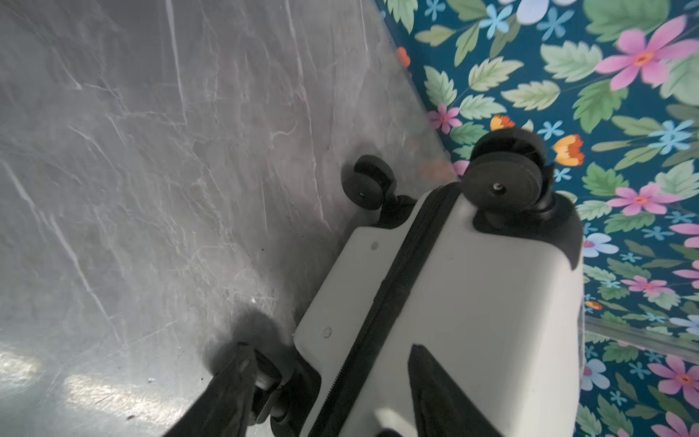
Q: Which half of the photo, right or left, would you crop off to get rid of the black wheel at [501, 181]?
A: Right
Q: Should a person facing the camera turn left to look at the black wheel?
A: Yes
